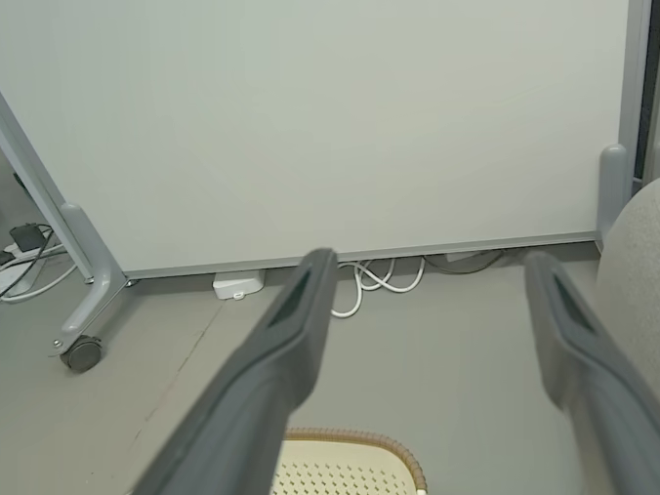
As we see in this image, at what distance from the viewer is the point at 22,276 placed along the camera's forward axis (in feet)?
4.188

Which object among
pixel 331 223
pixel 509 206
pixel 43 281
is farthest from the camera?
pixel 43 281

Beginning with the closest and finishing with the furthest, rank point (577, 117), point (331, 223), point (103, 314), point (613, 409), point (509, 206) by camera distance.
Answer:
point (613, 409) < point (577, 117) < point (509, 206) < point (331, 223) < point (103, 314)

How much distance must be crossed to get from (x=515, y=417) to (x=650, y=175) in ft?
1.425

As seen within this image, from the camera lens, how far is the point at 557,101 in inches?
25.22

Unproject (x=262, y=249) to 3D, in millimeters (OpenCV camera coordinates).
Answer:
(-122, 4, 930)

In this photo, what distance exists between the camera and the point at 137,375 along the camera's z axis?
89.3 cm

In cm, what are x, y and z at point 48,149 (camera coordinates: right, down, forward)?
(-46.7, -16.5, 90.0)

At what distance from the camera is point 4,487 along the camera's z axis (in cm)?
77.6

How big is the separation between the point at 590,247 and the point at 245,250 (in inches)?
25.87

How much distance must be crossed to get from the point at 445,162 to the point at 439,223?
117 mm

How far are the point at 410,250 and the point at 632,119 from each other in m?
0.427

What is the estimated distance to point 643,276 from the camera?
349 mm

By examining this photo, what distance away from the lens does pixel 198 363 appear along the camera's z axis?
87.7 cm

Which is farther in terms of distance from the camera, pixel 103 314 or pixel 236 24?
pixel 103 314

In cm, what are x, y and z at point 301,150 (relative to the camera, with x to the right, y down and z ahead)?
(-4.5, -15.5, 78.9)

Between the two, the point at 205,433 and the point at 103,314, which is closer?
the point at 205,433

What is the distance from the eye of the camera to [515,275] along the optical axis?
0.836m

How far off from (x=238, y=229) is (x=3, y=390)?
0.503 meters

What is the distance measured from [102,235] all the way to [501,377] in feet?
2.553

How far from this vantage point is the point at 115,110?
0.823 m

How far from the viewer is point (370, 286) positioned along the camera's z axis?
36.07 inches
